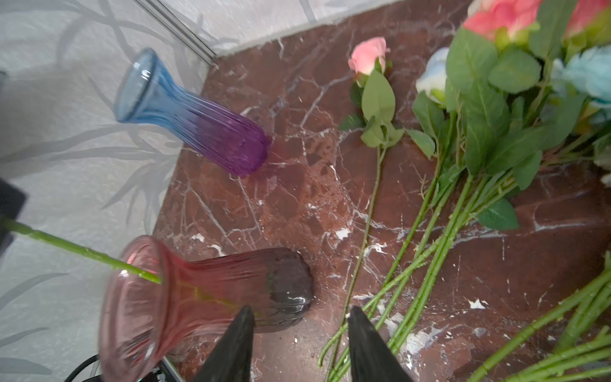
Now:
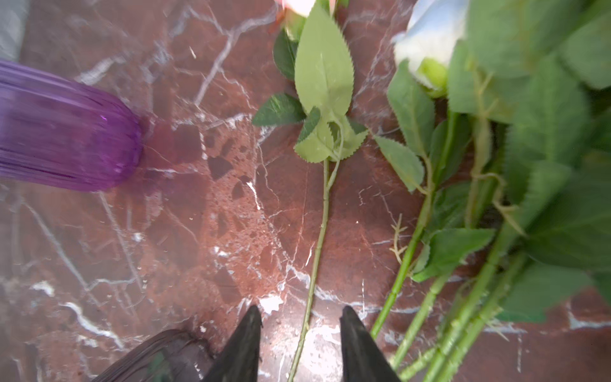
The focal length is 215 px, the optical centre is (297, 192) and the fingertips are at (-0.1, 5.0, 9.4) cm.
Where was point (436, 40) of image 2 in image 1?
[436, 80]
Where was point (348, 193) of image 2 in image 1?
[392, 166]
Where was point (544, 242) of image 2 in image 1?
[492, 166]
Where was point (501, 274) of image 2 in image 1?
[475, 189]
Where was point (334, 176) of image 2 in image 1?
[383, 155]
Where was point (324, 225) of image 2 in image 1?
[377, 182]
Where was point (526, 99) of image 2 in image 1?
[470, 99]
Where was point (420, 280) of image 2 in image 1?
[433, 203]
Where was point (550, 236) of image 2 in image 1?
[494, 162]
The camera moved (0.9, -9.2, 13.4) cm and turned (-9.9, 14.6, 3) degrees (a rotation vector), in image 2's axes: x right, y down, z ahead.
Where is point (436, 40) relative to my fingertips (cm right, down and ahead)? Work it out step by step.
Same point in image 1: (436, 80)
Lens distortion: small
With the camera's turn undone = (436, 80) rotated by (9.9, -14.6, -3) degrees = (372, 40)
Parallax in x = 372 - 436 = -64 px
Pixels from centre = 372 - 297 = 75 px
Depth = (focal length * move right - pixels from centre * move ahead) / parallax = (215 * 0.9 - 75 * 13.4) / (-64) = (193.5 - 1005) / (-64) = -811.5 / (-64) = 12.7 cm
Right of the camera ~ 8.3 cm
Down from the camera ~ -8.5 cm
Offset = (right, down, depth) - fingertips = (8.3, -8.5, 12.7) - (-0.1, 5.0, 9.4) = (8.4, -13.5, 3.3) cm
Is that point where the fingertips would close? no
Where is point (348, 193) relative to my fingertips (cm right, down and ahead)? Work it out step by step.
Same point in image 1: (392, 166)
Lens distortion: small
With the camera's turn undone = (392, 166) rotated by (9.9, -14.6, -3) degrees = (332, 127)
Parallax in y = 127 - 193 = -66 px
Pixels from centre = 127 - 192 = -65 px
Depth = (focal length * move down - pixels from centre * move ahead) / parallax = (215 * (-9.2) - (-65) * 13.4) / (-66) = (-1978 - (-871)) / (-66) = -1107 / (-66) = 16.8 cm
Right of the camera = (x - centre x) * depth / focal length = (348 - 297) * 16.8 / 215 = 4.0 cm
Down from the camera = (y - centre y) * depth / focal length = (193 - 192) * 16.8 / 215 = 0.1 cm
Offset = (right, down, depth) - fingertips = (4.0, 0.1, 16.8) - (-0.1, 5.0, 9.4) = (4.1, -4.9, 7.4) cm
Is that point where the fingertips would close? no
